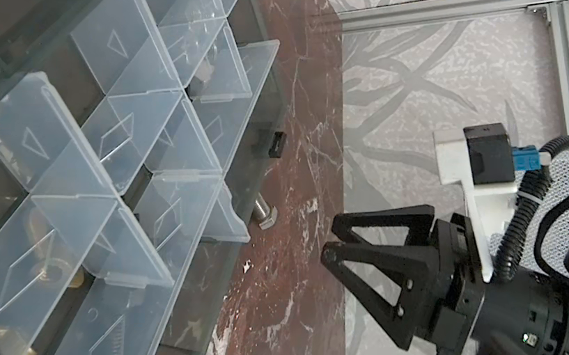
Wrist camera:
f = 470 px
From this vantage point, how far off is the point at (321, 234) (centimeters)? 72.6 cm
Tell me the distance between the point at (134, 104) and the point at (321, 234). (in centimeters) 50.6 cm
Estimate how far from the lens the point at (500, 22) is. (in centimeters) 83.8 cm
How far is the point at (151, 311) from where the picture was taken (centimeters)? 24.0 cm
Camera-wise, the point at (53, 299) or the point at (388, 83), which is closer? The point at (53, 299)
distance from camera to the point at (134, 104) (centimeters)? 25.0 cm
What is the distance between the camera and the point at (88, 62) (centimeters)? 25.3 cm
